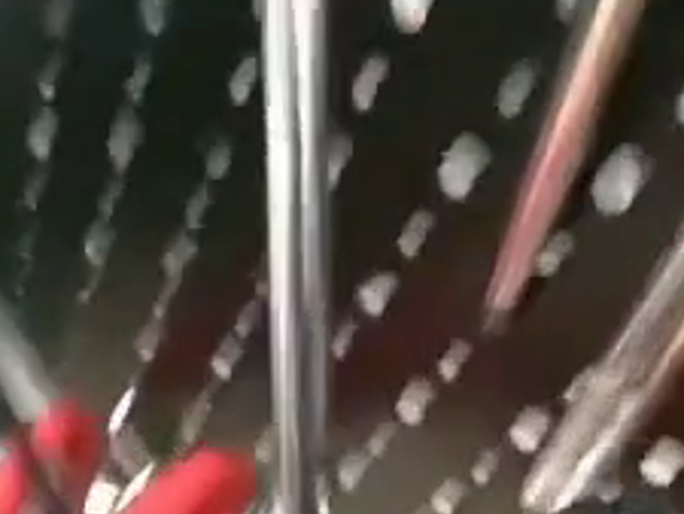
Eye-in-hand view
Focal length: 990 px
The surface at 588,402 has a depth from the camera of 6 in.
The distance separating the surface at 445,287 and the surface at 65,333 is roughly 4 in.
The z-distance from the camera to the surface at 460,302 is 6 in.
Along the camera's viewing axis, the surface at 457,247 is 6 in out.
